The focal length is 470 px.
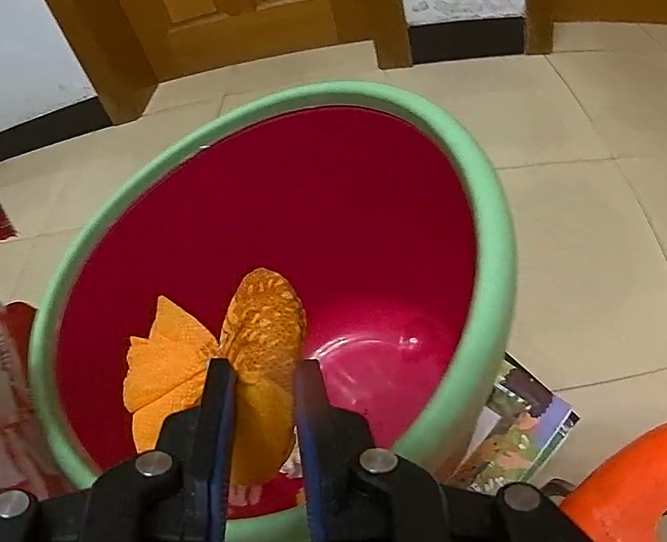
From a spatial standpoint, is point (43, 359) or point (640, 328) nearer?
point (43, 359)

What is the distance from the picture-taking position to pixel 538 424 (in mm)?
379

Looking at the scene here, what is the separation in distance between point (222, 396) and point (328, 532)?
4.1 cm

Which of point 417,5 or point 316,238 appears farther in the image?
point 417,5

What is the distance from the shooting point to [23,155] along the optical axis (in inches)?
58.08

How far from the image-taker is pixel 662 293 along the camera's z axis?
0.708 meters

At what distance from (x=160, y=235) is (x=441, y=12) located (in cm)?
115.5

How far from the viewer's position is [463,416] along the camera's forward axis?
5.83 inches

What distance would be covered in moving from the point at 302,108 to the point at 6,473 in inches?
9.70

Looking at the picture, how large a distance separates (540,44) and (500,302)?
4.378ft

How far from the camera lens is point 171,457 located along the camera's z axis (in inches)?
2.90

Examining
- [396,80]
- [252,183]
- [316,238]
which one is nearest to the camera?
[252,183]

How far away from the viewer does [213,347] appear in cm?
14.2

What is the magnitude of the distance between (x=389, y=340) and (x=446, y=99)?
905 millimetres

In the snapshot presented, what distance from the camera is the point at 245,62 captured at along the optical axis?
145.9 cm

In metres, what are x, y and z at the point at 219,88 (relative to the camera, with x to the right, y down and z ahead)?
(-0.356, -0.589, 1.394)

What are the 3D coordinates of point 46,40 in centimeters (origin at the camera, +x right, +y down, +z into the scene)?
(-87.0, -72.7, 113.1)

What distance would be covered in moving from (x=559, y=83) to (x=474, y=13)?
303 mm

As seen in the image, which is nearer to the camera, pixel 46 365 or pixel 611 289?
pixel 46 365

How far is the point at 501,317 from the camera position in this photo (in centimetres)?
15.5

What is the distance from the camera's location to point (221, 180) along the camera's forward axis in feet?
0.994

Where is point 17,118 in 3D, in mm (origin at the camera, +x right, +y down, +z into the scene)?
(-1133, -557, 1354)

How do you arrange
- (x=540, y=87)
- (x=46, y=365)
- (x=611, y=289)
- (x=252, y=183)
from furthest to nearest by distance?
1. (x=540, y=87)
2. (x=611, y=289)
3. (x=252, y=183)
4. (x=46, y=365)
